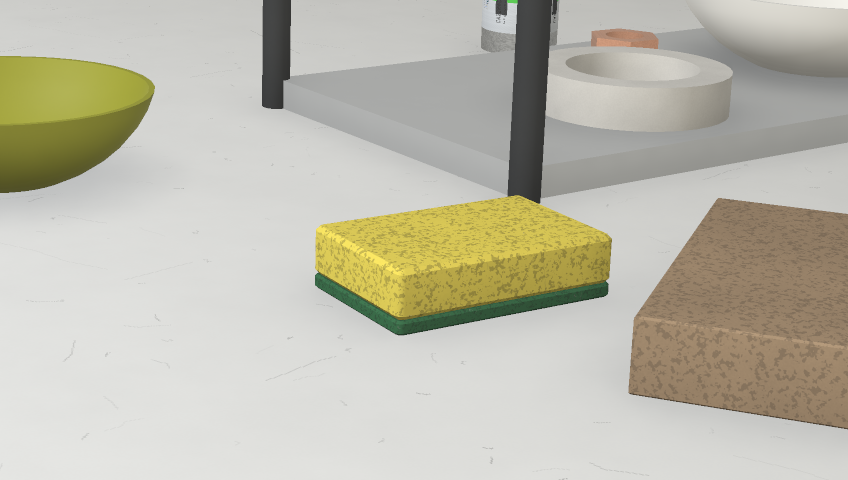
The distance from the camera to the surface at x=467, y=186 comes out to 34.9 inches.
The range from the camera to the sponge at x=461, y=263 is 27.0 inches.
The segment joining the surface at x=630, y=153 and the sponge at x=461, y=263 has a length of 9.4 inches.
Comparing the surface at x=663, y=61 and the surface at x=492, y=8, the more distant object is the surface at x=492, y=8.
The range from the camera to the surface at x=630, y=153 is 35.4 inches.
